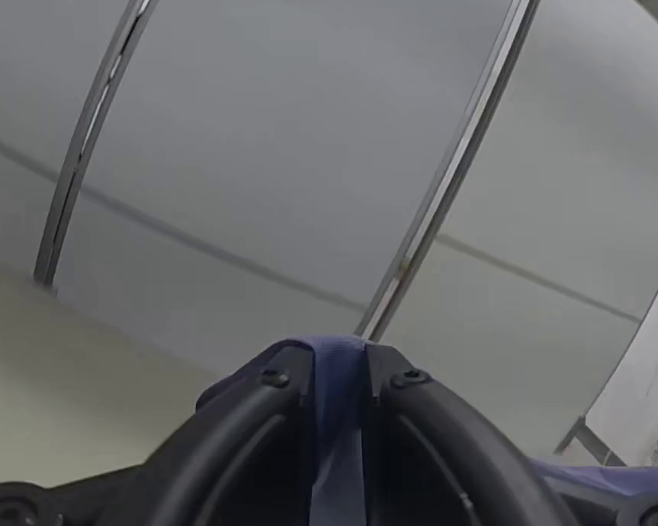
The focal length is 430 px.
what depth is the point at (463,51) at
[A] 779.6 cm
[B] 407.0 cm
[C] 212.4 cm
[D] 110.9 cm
D
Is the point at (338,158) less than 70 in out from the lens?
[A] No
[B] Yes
B
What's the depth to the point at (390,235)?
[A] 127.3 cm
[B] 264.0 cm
A
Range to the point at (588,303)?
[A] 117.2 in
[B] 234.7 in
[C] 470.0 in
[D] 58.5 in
D
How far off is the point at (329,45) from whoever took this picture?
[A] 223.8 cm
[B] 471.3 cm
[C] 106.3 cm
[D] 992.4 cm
C
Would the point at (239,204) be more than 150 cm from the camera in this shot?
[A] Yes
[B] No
B
